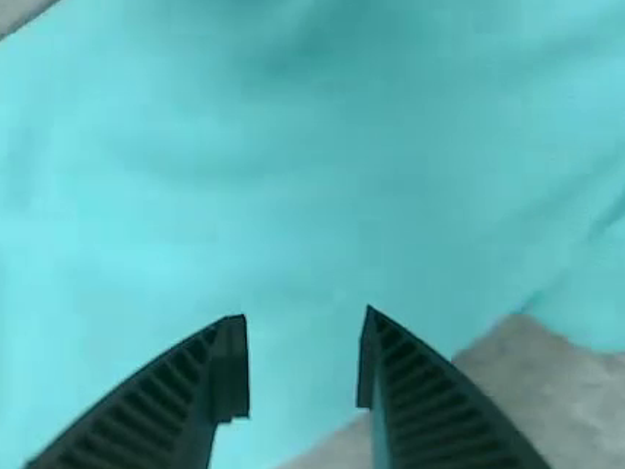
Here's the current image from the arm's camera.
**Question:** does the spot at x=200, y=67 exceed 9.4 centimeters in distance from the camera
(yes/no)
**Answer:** Yes.

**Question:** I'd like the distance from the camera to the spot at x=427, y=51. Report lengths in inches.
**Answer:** It's 7 inches away.

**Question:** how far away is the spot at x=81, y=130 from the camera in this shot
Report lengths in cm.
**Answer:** Depth: 19 centimeters.

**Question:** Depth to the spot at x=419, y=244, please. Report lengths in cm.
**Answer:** Depth: 20 centimeters.

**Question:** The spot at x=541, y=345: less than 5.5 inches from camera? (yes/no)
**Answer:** No.

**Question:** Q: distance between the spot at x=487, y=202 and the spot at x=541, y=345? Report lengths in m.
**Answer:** Looks like 0.05 meters.

